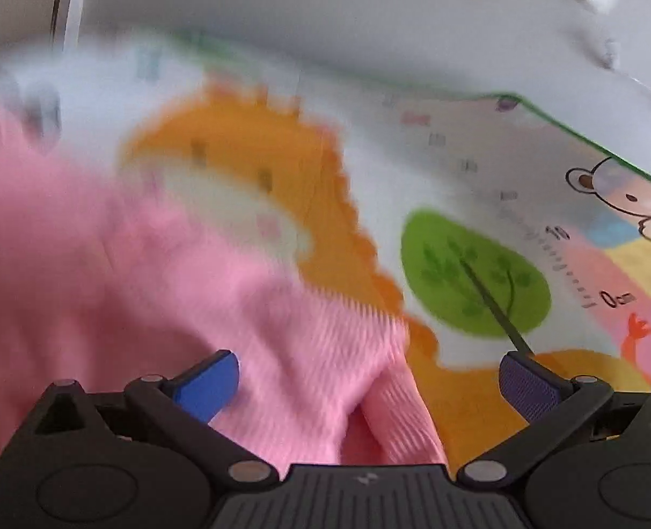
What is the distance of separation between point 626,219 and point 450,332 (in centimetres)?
33.8

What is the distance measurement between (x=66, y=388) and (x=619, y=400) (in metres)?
0.128

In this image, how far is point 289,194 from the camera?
12.45 inches

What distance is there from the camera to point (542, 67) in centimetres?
69.9

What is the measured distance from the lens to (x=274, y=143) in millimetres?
359

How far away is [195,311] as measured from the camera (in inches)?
7.69

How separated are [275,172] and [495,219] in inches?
9.53

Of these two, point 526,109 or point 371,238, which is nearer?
point 371,238

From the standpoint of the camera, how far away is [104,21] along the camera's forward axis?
1036 millimetres

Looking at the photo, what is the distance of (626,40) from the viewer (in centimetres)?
57.2

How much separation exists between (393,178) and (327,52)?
64.0 cm

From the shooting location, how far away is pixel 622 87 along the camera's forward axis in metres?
0.630

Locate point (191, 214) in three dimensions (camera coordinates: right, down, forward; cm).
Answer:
(-9.1, -3.3, 25.9)

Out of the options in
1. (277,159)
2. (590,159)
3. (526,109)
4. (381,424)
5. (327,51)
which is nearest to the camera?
(381,424)

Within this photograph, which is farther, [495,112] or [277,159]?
[495,112]

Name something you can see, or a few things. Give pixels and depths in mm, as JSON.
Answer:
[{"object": "mat", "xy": [497, 176], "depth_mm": 513}, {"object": "pink garment", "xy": [121, 273], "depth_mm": 196}]

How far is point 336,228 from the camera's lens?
0.309 metres

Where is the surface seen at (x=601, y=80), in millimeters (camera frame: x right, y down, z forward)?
(586, -404, 647)
